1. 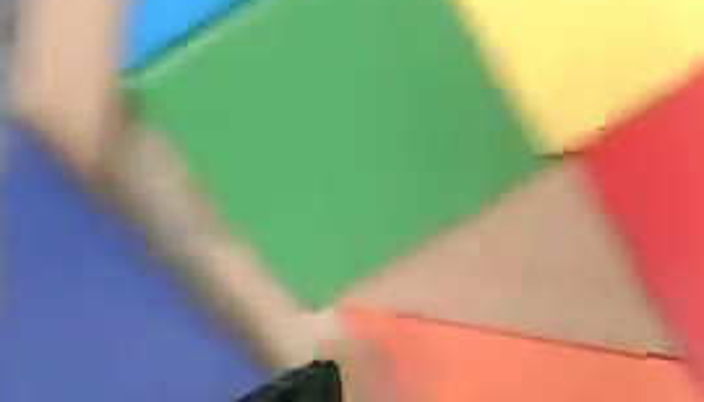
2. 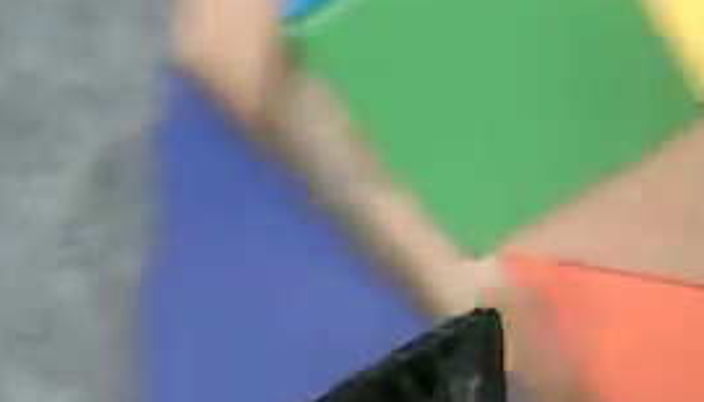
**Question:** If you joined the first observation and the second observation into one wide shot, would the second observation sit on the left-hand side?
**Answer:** yes

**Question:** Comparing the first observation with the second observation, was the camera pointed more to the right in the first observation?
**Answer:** yes

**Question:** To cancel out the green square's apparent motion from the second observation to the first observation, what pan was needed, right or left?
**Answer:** left

